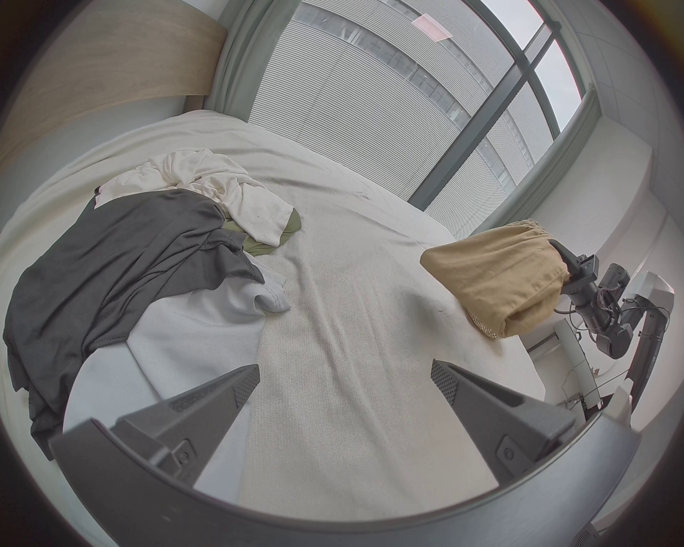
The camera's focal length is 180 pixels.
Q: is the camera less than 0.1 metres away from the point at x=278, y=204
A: no
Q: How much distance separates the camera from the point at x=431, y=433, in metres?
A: 0.203 metres
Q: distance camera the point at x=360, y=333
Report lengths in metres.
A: 0.271 metres
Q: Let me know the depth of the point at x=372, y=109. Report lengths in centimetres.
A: 90.3 centimetres
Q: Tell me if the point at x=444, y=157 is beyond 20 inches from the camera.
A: yes
